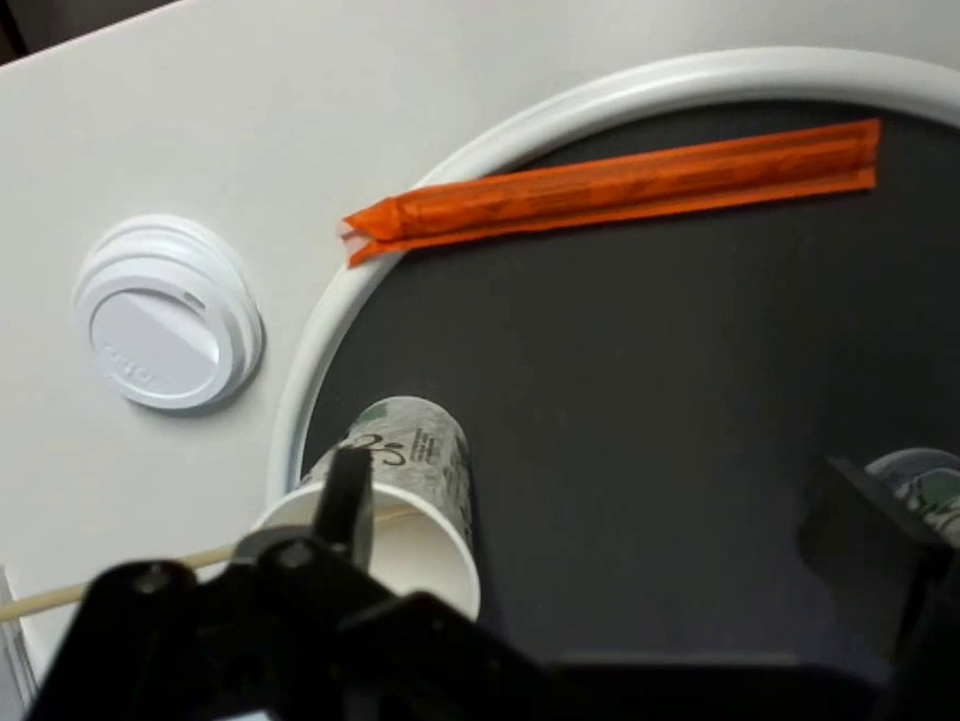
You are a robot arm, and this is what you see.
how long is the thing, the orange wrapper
About 8.5 inches
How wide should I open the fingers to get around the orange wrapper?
About 1.0 inches
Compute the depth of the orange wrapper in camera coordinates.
About 12.4 inches
